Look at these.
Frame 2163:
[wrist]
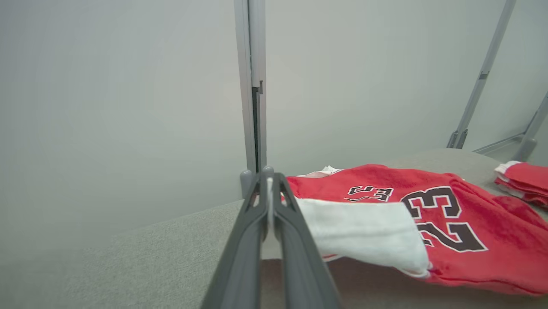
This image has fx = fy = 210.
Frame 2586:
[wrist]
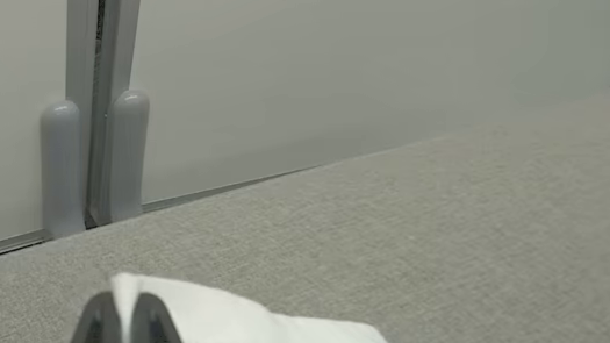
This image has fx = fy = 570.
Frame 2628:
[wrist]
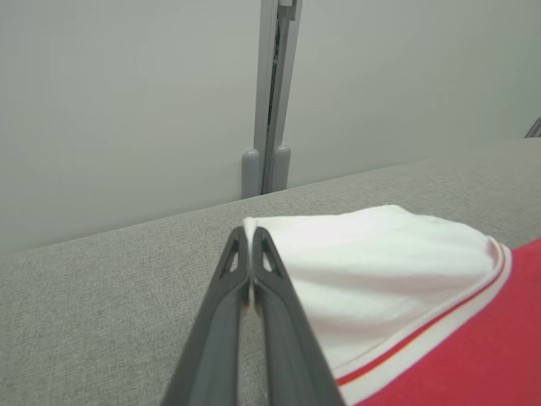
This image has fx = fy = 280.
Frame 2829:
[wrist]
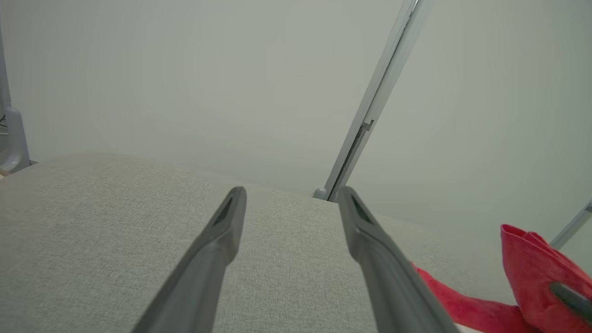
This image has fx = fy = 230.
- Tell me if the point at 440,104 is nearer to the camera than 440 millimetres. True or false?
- False
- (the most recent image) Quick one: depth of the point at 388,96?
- 673 millimetres
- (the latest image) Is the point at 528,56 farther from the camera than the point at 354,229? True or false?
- True
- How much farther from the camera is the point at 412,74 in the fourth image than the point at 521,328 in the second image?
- 389 millimetres
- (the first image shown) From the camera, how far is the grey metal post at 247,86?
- 549 millimetres
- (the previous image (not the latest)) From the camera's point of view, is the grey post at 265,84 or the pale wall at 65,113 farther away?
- The grey post
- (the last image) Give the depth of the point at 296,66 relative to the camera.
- 630 millimetres
